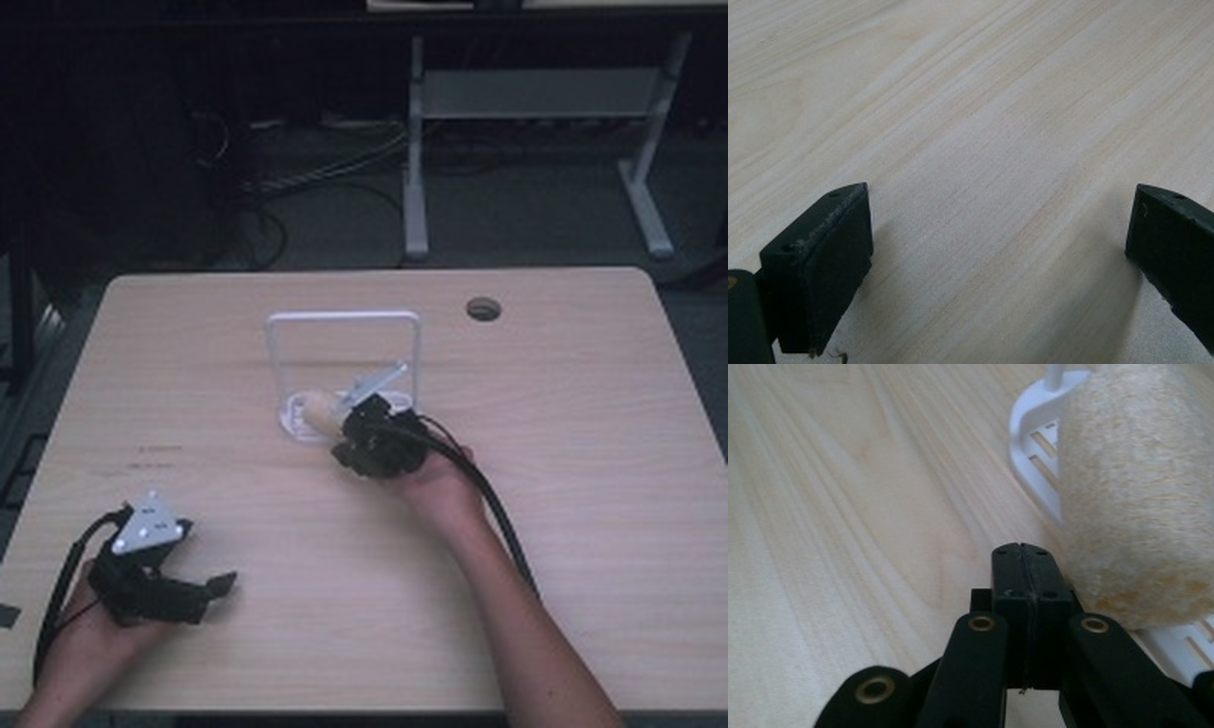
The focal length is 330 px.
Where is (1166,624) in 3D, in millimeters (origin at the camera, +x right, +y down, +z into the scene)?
(61, 25, 100)

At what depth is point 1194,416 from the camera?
0.312 ft

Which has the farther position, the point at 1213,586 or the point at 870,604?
the point at 870,604

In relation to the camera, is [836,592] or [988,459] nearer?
[836,592]

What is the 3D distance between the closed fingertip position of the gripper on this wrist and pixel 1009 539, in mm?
26

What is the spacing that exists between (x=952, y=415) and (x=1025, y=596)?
0.389 ft

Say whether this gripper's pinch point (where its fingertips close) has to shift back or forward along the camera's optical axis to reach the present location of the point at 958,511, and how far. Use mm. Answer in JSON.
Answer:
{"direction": "forward", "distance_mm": 30}

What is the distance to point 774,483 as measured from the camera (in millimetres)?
152

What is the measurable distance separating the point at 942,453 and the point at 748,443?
95mm

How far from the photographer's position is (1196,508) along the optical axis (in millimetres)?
82

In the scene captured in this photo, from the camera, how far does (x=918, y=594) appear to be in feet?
0.419

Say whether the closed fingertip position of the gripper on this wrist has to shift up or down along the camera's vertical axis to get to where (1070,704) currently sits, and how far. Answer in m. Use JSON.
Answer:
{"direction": "down", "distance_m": 0.025}

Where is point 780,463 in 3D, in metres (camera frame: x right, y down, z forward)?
(-0.089, -0.039, 0.157)

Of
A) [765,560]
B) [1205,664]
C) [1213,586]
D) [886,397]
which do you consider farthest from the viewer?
[886,397]

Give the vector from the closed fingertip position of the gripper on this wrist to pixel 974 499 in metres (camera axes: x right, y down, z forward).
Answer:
(-0.012, -0.029, 0.031)

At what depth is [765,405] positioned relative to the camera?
17.3 centimetres

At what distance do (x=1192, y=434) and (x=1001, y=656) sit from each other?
0.084 metres

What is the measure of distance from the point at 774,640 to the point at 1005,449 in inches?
4.84

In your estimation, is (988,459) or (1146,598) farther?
(988,459)

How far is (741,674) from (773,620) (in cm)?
2.0

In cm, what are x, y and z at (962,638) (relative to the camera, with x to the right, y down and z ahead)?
(-0.2, 1.8, 6.6)

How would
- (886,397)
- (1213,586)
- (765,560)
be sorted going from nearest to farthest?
(1213,586) < (765,560) < (886,397)

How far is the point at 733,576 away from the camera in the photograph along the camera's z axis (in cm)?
13.5

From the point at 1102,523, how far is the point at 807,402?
0.522ft

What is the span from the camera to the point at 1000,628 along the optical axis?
0.068 meters

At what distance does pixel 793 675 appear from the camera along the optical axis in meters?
0.118

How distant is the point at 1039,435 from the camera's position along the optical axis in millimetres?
154
